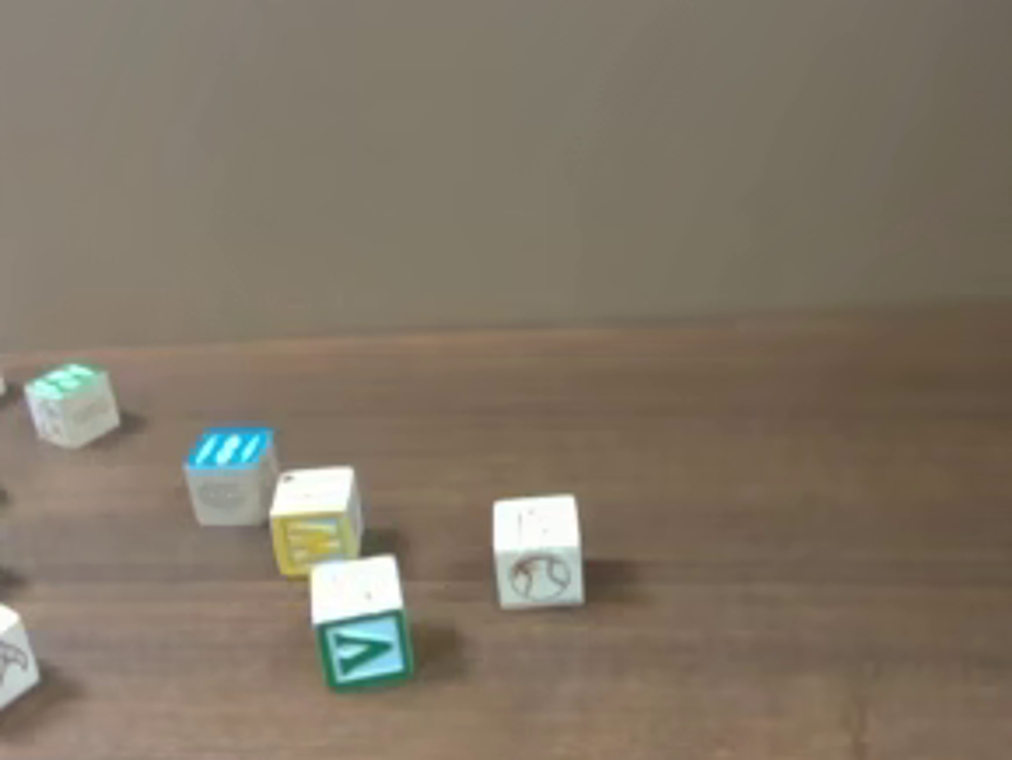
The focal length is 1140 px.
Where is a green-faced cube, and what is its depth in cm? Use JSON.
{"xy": [358, 621], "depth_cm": 36.9}
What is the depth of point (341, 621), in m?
0.37
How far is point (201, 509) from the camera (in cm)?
47.5
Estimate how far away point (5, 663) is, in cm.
37.9
